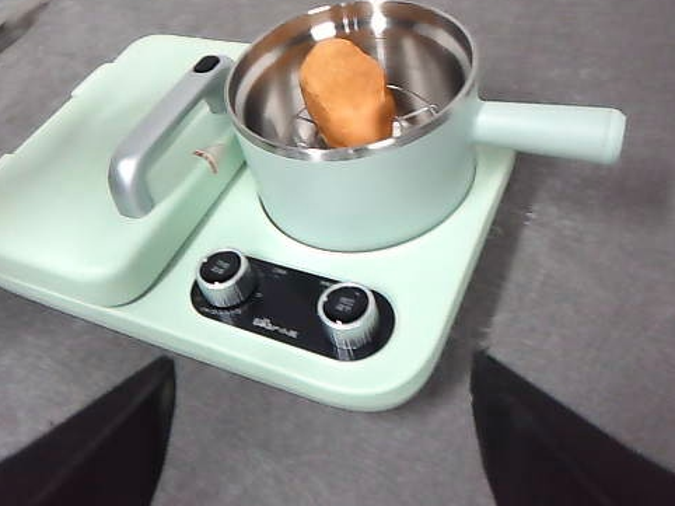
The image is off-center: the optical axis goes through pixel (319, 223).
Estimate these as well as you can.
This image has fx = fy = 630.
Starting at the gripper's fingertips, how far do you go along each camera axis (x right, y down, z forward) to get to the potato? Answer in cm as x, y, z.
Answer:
(1.4, -11.0, 26.2)
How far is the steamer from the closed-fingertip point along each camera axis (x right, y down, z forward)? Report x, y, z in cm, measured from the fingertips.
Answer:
(2.0, -7.0, 21.6)
